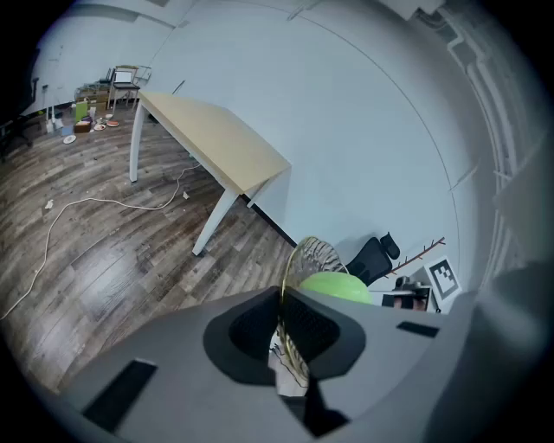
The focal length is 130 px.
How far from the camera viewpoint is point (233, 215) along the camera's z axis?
4.468ft

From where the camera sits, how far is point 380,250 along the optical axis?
1107 millimetres

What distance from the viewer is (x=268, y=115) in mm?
1106

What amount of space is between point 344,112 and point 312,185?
779mm

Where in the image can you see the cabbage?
(336, 284)

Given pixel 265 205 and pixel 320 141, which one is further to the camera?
pixel 265 205

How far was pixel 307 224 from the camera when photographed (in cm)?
152.5

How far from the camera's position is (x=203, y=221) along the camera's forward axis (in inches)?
42.61

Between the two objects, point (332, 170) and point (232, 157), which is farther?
point (332, 170)

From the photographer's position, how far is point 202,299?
29.13 inches

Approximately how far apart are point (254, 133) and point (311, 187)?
2.594ft

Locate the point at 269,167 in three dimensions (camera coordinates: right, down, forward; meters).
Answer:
(-0.053, -0.354, 0.815)

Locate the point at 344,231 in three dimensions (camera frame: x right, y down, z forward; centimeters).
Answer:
(77.4, 11.7, 142.7)

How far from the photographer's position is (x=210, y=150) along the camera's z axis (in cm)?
47.8

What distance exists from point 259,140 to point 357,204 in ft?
3.829

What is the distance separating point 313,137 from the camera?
1.097 meters

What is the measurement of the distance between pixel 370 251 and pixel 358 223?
0.345 metres

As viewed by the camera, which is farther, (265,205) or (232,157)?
(265,205)
